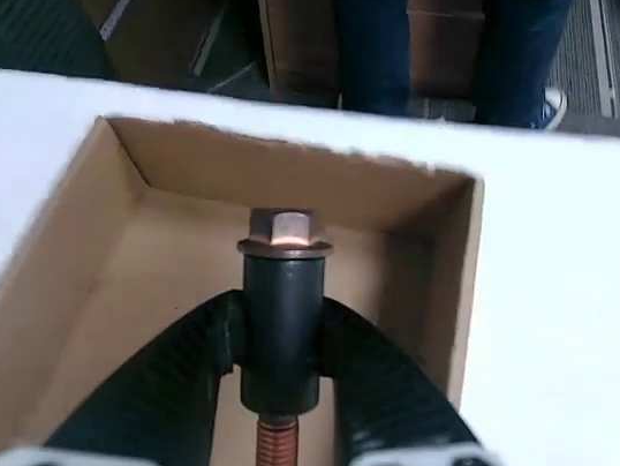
**How far apart, point to point, are the black cylindrical sleeve at (280, 293) and the surface at (460, 317)? Report lengths in cm.**
Roughly 7 cm.

**Roughly how far is the surface at (425, 4) from the surface at (492, 297) in the actual scene? Report lengths in cm.**
Roughly 87 cm.

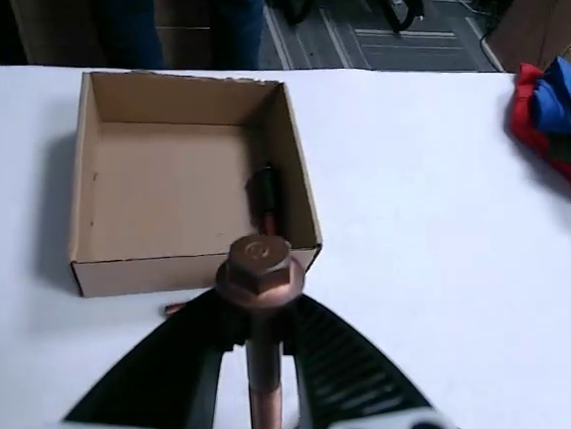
**How far apart, point to point, are the bolt at (263, 379) and the surface at (442, 219)? Report lengths in cm.**
Roughly 30 cm.

**Roughly how far is the surface at (422, 337) from the surface at (70, 217) in the actual scene? Report lengths in cm.**
Roughly 27 cm.

